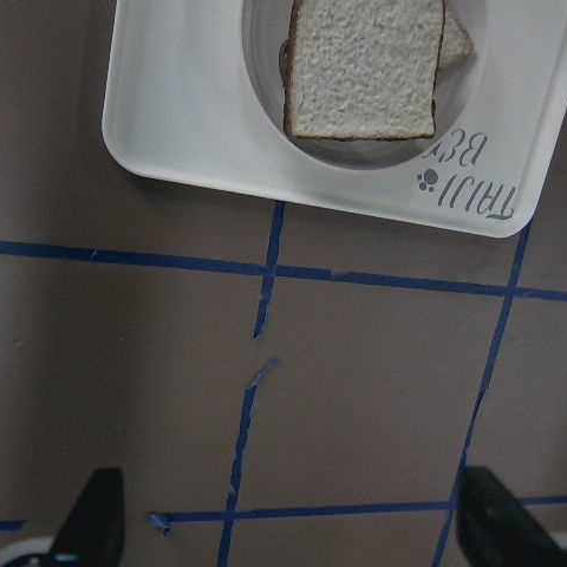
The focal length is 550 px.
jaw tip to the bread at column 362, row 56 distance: 331 mm
